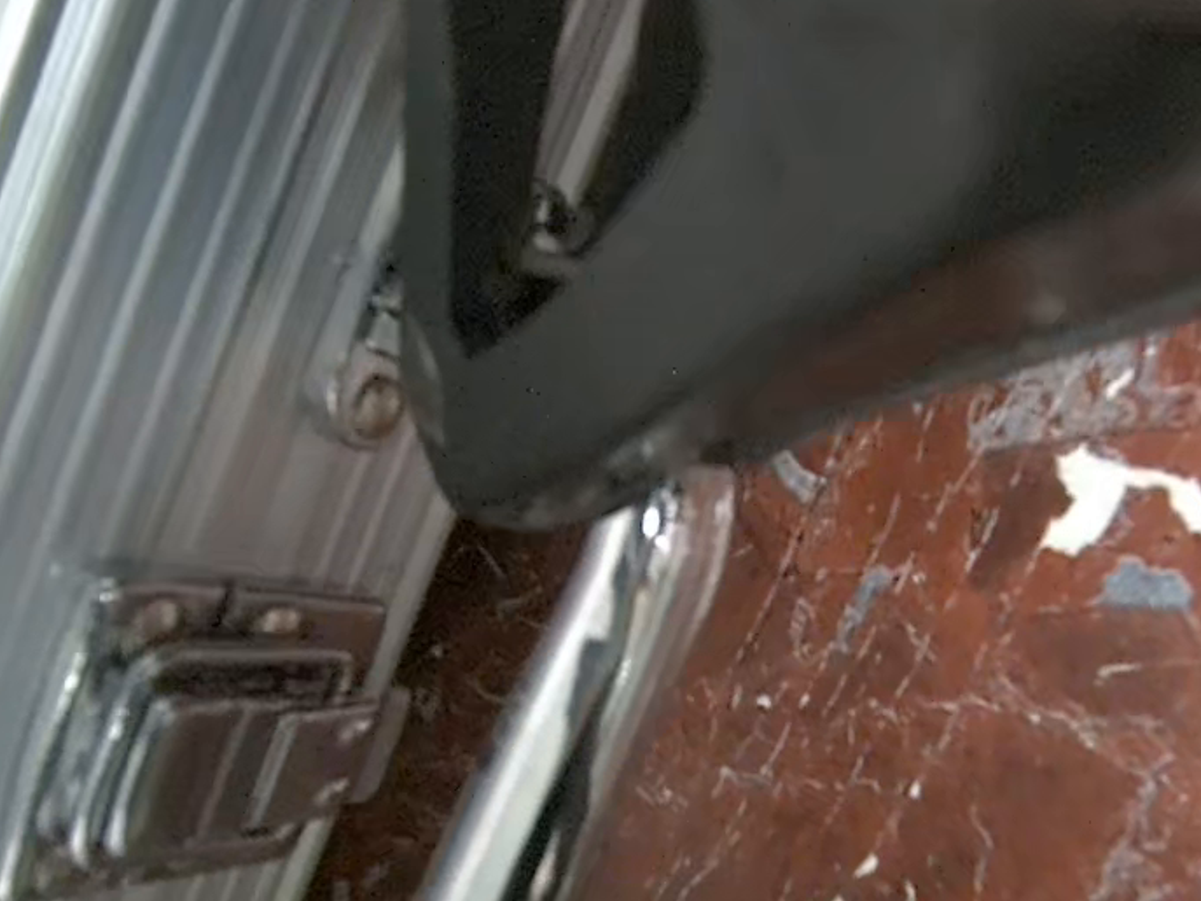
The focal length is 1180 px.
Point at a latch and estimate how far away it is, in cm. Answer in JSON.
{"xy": [219, 732], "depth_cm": 10.2}
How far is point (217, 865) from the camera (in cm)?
11.4
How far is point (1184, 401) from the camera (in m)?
0.122
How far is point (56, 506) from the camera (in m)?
0.089
